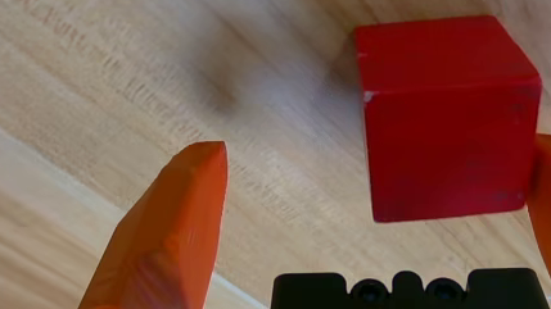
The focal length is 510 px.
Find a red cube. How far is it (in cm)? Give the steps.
Position in the image: (452, 89)
Endpoints: (365, 126), (537, 108)
Apparent span = sqrt((537 - 365)**2 + (126 - 108)**2) = 173 px
Physical span ~ 3.7 cm
Distance from the camera = focal length * physical span / apparent span = 510 * 3.7 / 173 = 10.9 cm
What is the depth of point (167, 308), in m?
0.097
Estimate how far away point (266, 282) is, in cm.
20.4
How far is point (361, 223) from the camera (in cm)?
18.8
